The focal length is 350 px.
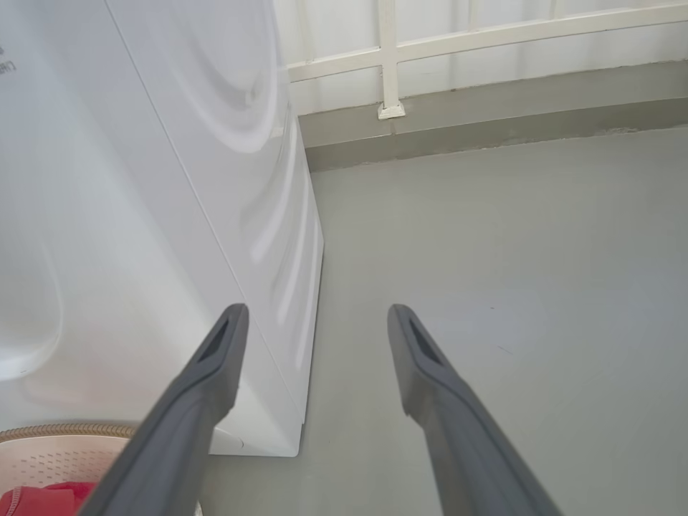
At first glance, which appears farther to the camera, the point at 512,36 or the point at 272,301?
the point at 512,36

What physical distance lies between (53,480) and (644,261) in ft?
2.862

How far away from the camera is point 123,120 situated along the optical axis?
0.155 m

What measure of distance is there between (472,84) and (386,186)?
0.443 meters

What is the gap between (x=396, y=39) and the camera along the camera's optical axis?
81.9 cm

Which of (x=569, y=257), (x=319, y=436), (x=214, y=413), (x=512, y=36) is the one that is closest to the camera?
(x=214, y=413)

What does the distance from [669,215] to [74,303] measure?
881 mm

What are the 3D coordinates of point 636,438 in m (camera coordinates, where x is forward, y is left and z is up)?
(0.388, -0.312, -0.193)

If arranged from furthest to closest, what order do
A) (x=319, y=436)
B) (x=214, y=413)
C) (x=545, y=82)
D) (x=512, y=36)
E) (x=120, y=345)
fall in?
(x=545, y=82) > (x=512, y=36) > (x=319, y=436) > (x=120, y=345) > (x=214, y=413)

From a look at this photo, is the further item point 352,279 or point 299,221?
point 352,279

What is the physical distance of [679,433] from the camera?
0.384 meters

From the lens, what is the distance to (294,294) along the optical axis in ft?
1.424

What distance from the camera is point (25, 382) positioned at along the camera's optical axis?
288 mm

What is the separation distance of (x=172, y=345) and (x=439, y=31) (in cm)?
93.9

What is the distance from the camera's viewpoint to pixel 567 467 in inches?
14.74

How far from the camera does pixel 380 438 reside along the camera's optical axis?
41.9cm

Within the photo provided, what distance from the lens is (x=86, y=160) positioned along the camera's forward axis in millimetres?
145

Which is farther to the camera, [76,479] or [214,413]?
[76,479]

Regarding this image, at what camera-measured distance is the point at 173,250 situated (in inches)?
7.42

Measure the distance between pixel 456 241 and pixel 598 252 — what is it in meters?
0.219

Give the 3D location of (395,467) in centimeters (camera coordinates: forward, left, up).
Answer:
(39.3, -5.8, -23.6)

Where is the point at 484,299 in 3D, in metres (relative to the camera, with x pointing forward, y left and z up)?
(0.564, -0.217, -0.066)

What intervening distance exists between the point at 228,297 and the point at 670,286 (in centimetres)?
62.8
